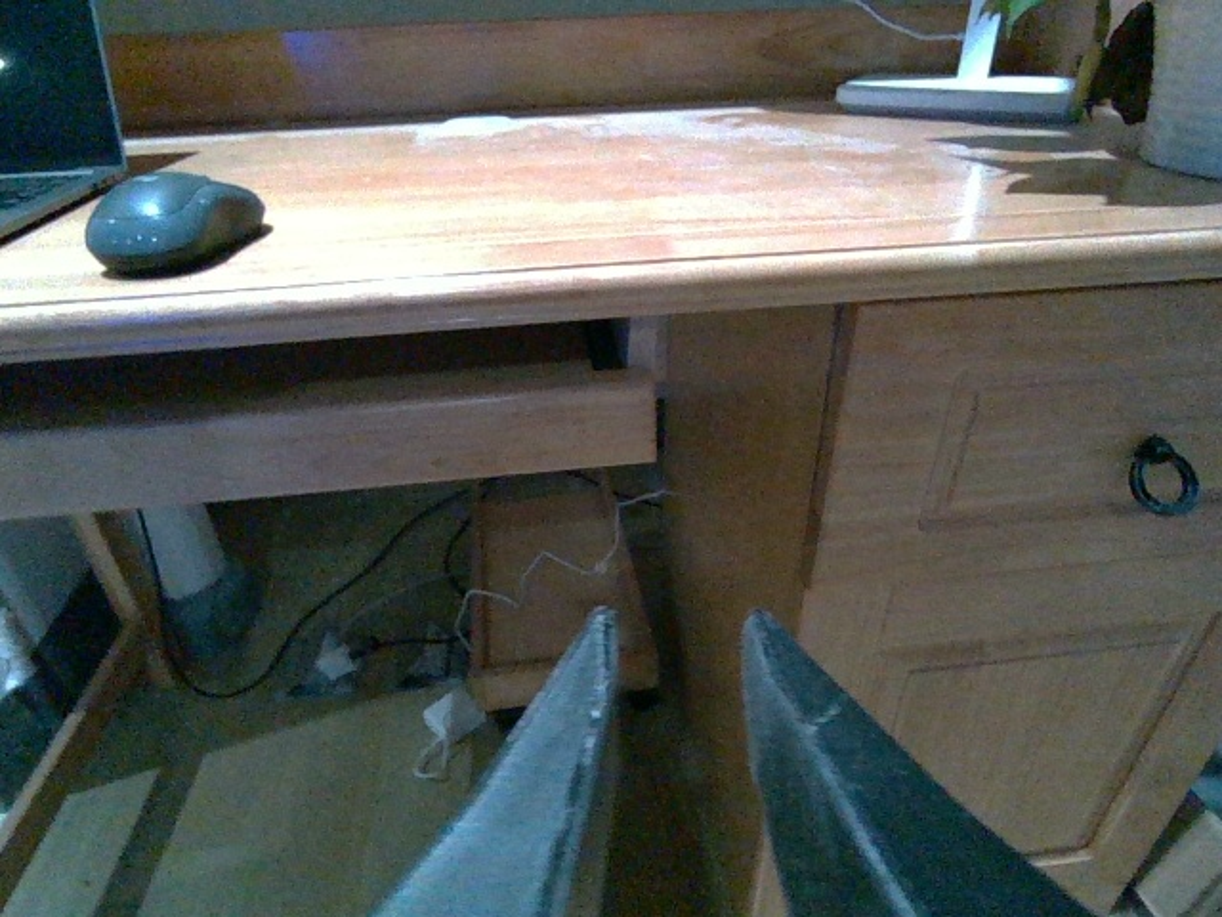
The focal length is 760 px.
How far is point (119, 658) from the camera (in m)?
1.048
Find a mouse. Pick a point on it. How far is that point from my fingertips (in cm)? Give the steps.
Where the fingertips would meet: at (671, 638), depth: about 10.0 cm
Mouse: at (163, 220), depth: about 33.7 cm
Forward = object depth - fingertip depth = 33.7 - 10.0 = 23.7 cm
Right of the fingertips: about -20.9 cm
Down from the fingertips: about -13.3 cm
Total distance = sqrt(forward^2 + right^2 + down^2) = sqrt(23.7^2 + (-20.9)^2 + (-13.3)^2) = 34.3 cm
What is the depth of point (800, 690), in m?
0.081
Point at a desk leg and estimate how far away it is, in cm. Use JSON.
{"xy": [117, 558], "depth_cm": 100.4}
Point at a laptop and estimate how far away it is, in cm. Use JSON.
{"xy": [69, 153], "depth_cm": 52.7}
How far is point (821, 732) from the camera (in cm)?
7.5
